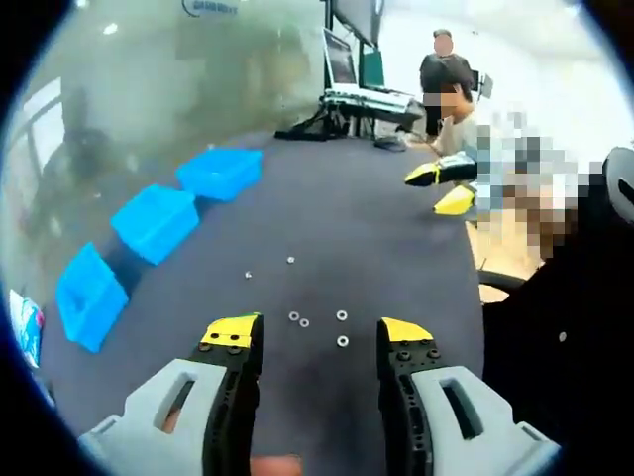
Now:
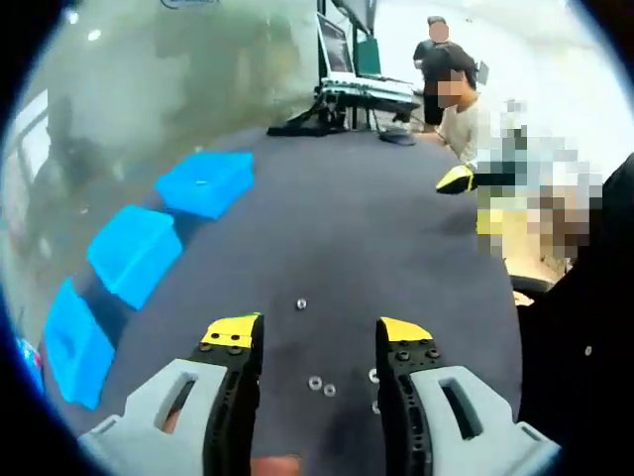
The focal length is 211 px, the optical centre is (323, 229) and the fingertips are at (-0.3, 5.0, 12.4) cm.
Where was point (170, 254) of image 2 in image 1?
[189, 224]
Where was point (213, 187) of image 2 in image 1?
[226, 177]
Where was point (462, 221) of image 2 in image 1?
[446, 224]
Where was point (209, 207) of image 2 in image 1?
[223, 192]
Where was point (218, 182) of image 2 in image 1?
[230, 173]
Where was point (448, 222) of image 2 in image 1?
[434, 224]
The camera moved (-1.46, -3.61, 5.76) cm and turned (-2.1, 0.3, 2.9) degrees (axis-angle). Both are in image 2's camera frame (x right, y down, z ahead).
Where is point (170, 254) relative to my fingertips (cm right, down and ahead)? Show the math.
In image 1: (189, 224)
Lens distortion: too large to triangulate
Depth ≈ 21.4 cm
Right of the camera ≈ -19.4 cm
Down from the camera ≈ 3.1 cm
Offset = (right, down, depth) - fingertips = (-19.4, 3.1, 21.4) - (-0.3, 5.0, 12.4) = (-19.1, -1.9, 9.0) cm
Between the fingers? no
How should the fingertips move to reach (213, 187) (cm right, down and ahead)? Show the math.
In image 1: (226, 177)
Lens distortion: too large to triangulate
Depth ≈ 26.0 cm
Right of the camera ≈ -15.3 cm
Down from the camera ≈ -5.8 cm
Offset = (right, down, depth) - fingertips = (-15.3, -5.8, 26.0) - (-0.3, 5.0, 12.4) = (-15.0, -10.8, 13.6) cm
Between the fingers? no
